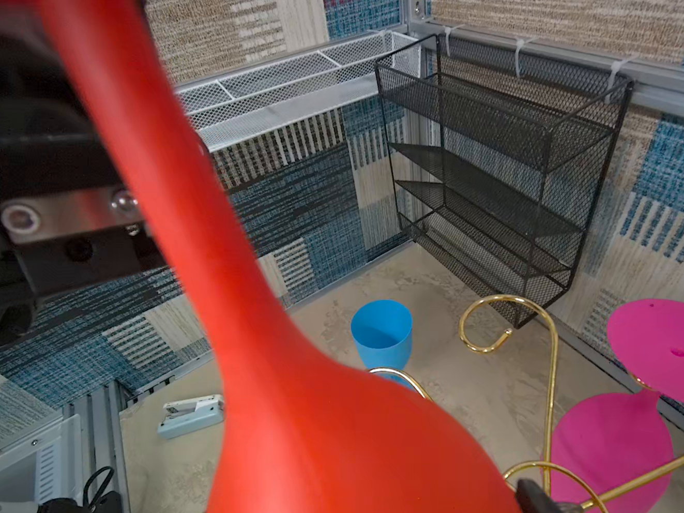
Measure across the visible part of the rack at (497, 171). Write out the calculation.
True size ≈ 31.8 cm
Edges: (392, 149), (598, 195)
Apparent size = √((598 - 392)² + (195 - 149)²) = 211 px
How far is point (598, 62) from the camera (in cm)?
37.8
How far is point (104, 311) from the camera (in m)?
0.602
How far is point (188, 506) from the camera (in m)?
0.086
